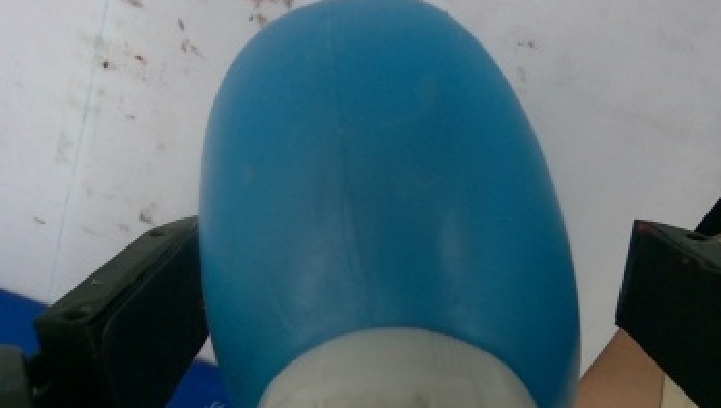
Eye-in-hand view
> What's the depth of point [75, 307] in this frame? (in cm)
6.5
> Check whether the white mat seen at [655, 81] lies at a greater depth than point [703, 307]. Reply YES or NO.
YES
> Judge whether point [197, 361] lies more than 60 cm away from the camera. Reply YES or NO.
NO
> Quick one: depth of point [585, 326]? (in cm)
26.8
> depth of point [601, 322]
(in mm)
267
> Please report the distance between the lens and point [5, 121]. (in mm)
232
